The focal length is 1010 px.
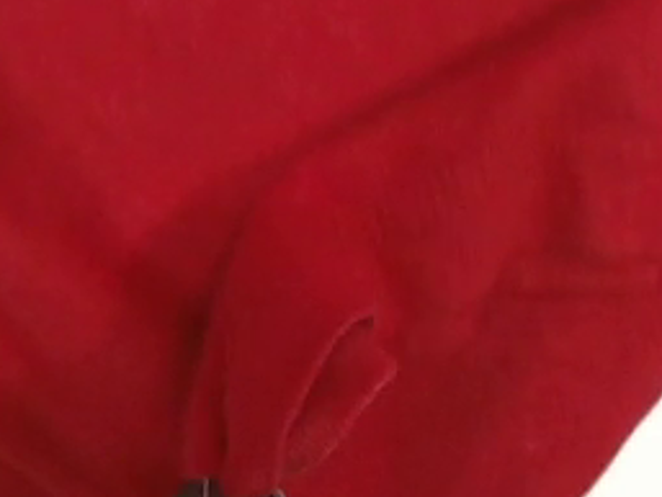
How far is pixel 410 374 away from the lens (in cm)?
20.7

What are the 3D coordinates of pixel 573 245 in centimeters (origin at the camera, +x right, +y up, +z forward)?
(4.9, 0.0, 20.8)

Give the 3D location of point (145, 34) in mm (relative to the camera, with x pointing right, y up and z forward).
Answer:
(-36, 41, 196)

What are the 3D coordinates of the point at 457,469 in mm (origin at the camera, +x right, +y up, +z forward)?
(26, -46, 208)

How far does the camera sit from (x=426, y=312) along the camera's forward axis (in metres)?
0.206

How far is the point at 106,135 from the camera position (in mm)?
196

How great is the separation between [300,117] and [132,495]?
0.083m

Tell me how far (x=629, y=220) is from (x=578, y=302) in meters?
0.019

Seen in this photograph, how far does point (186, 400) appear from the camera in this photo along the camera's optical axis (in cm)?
19.5

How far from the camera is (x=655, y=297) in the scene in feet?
0.697

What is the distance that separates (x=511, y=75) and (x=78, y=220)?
90 millimetres

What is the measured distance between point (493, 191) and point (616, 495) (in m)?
0.073

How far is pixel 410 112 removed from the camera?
0.203 m

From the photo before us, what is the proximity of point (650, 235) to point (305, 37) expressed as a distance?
8.1 centimetres

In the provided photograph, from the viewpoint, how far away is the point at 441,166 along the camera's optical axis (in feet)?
0.667

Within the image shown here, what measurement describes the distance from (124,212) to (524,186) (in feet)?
0.261

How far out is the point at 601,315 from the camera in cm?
21.1

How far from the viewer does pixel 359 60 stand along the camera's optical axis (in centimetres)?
20.2
